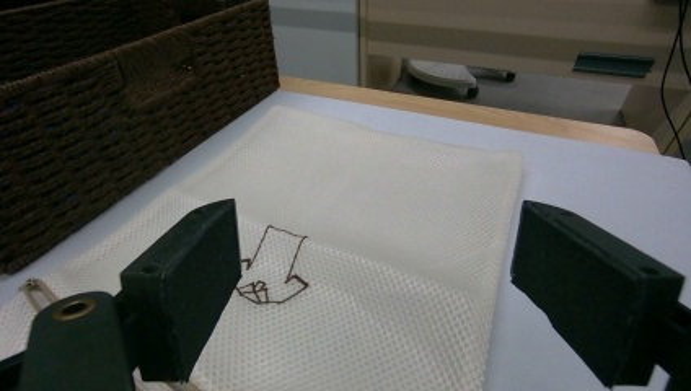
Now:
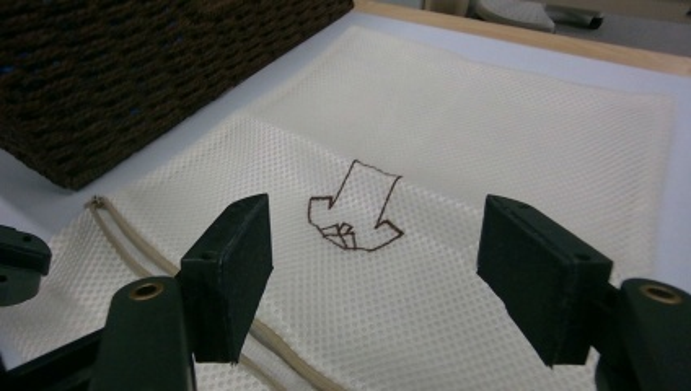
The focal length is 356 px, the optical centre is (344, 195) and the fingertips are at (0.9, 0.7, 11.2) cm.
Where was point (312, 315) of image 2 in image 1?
[225, 363]
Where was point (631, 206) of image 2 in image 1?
[486, 244]
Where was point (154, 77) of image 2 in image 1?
[89, 166]
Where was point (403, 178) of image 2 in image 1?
[308, 238]
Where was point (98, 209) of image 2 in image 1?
[32, 291]
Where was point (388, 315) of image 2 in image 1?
[292, 356]
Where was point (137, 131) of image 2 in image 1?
[74, 214]
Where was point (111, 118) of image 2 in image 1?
[48, 205]
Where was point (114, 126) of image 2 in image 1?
[51, 212]
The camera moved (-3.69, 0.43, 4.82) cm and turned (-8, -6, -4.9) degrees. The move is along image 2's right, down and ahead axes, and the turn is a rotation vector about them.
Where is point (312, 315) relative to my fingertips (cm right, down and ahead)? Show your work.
In image 1: (225, 363)
Lens distortion: small
With the camera's turn undone = (225, 363) rotated by (8, 6, 4.9) degrees = (259, 294)
Disparity in x = 259 − 312 = -53 px
Pixels from centre = 259 − 344 = -85 px
Depth = (focal length × move right − pixels from centre × move ahead) / disparity = (356 × (-3.69) − (-85) × 4.82) / (-53) = (-1313.64 − (-409.7)) / (-53) = -903.94 / (-53) = 17.1 cm
Right of the camera = (x − centre x) × depth / focal length = (312 − 344) × 17.1 / 356 = -1.5 cm
Down from the camera = (y − centre y) × depth / focal length = (315 − 195) × 17.1 / 356 = 5.8 cm
From the fingertips = (right, down, depth) − fingertips = (-1.5, 5.8, 17.1) − (0.9, 0.7, 11.2) = (-2.4, 5.1, 5.9) cm
Between the fingers? no
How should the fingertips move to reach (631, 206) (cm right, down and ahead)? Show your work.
In image 1: (486, 244)
Lens distortion: small
With the camera's turn undone = (486, 244) rotated by (8, 6, 4.9) degrees = (526, 209)
Disparity in x = 526 − 631 = -105 px
Pixels from centre = 526 − 344 = 182 px
Depth = (focal length × move right − pixels from centre × move ahead) / disparity = (356 × (-3.69) − 182 × 4.82) / (-105) = (-1313.64 − 877.24) / (-105) = -2190.88 / (-105) = 20.9 cm
Right of the camera ≈ 17.0 cm
Down from the camera ≈ 0.7 cm
From the fingertips = (right, down, depth) − fingertips = (17.0, 0.7, 20.9) − (0.9, 0.7, 11.2) = (16.1, 0.0, 9.7) cm
Between the fingers? no
